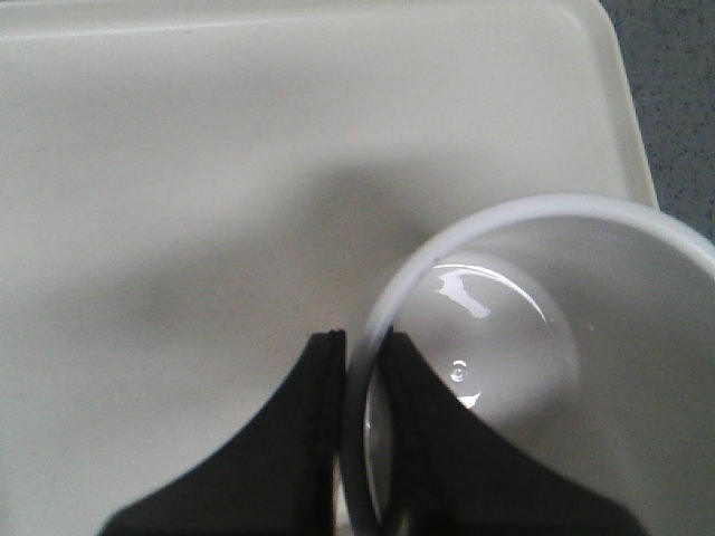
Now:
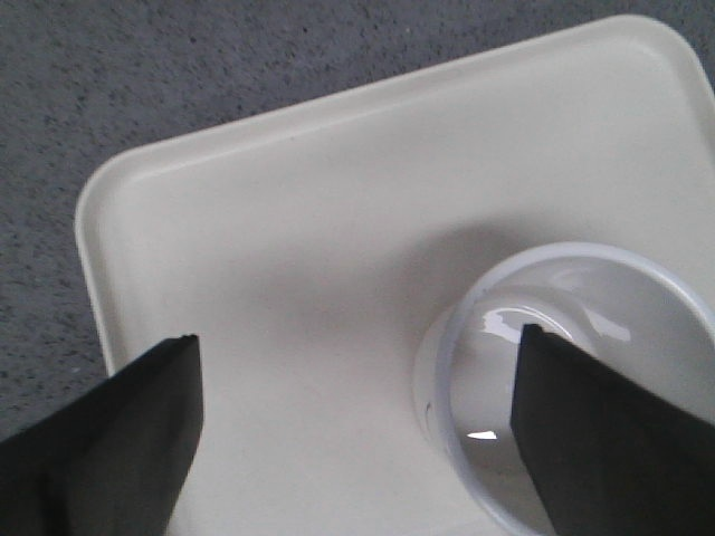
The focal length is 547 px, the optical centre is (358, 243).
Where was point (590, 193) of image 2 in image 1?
[500, 148]
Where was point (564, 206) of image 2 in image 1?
[475, 156]
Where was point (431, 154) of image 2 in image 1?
[348, 78]
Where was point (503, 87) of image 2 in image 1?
[429, 20]
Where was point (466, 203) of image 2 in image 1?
[379, 139]
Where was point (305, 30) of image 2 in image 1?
out of view
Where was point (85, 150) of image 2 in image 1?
out of view
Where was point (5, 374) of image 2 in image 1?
out of view
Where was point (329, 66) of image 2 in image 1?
out of view
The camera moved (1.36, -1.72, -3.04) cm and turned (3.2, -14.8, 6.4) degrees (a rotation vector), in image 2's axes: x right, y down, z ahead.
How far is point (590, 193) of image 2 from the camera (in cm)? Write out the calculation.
Same point in image 1: (500, 148)
Lens distortion: small
With the camera's turn undone = (500, 148) rotated by (-3.2, 14.8, -6.4) degrees = (652, 146)
Shift in x = 652 − 590 = 62 px
Pixels from centre = 652 − 358 = 294 px
Depth = (focal length × move right − pixels from centre × move ahead) ÷ shift = (547 × 1.36 − 294 × (-3.04)) ÷ 62 = (743.92 − (-893.76)) ÷ 62 = 1637.68 ÷ 62 = 26.4 cm
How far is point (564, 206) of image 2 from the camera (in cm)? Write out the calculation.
Same point in image 1: (475, 156)
Lens distortion: small
With the camera's turn undone = (475, 156) rotated by (-3.2, 14.8, -6.4) degrees = (623, 159)
Shift in x = 623 − 564 = 59 px
Pixels from centre = 623 − 358 = 265 px
Depth = (focal length × move right − pixels from centre × move ahead) ÷ shift = (547 × 1.36 − 265 × (-3.04)) ÷ 59 = (743.92 − (-805.6)) ÷ 59 = 1549.52 ÷ 59 = 26.3 cm
